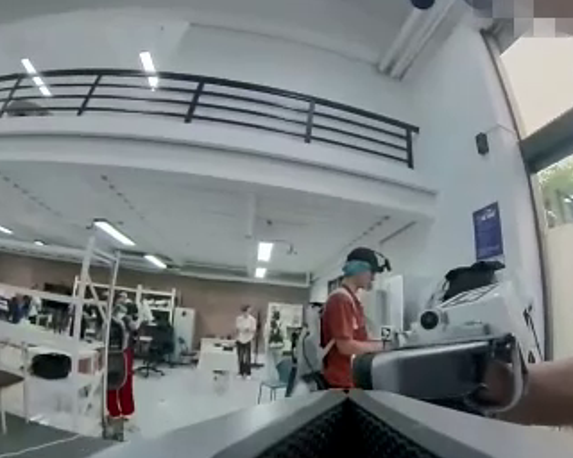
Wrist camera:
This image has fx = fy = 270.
Along the viewing direction, how far away is point 117,367 (metres)? Tell me briefly.
Point 117,367 sits about 2.72 meters away.
What distance separates point 221,138 from point 117,367 (metres)? Tell me briefly.
About 2.72 meters.
Figure out whether point 221,138 or point 570,258 is nearer the camera. Tell me briefly.
Should be point 570,258.
Report the point-to-point distance between point 511,93 and point 570,258. [metres] Tell me briefly.
About 1.73 meters, straight-line.
Please compute the straight-line distance between point 427,38 and point 396,233. [metres] Tell me briefly.
Looks like 2.64 meters.
I want to know how far point 511,93 is from the camera. [metres] Tell me briefly.
Close to 1.98 meters.
So which is further, point 475,138 or point 396,233? Tell me briefly.
Point 396,233, by depth.
